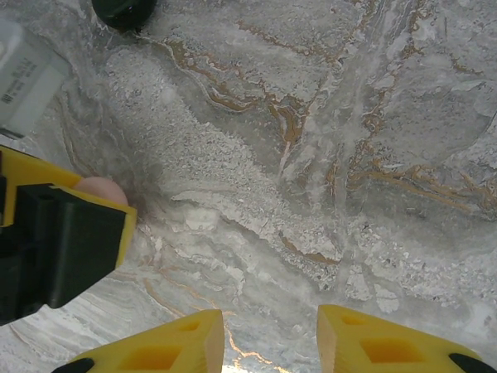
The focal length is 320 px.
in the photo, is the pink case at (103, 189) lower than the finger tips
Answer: No
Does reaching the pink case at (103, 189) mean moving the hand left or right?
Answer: Left
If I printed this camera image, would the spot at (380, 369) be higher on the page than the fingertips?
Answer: No
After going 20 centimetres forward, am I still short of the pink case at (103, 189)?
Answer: No
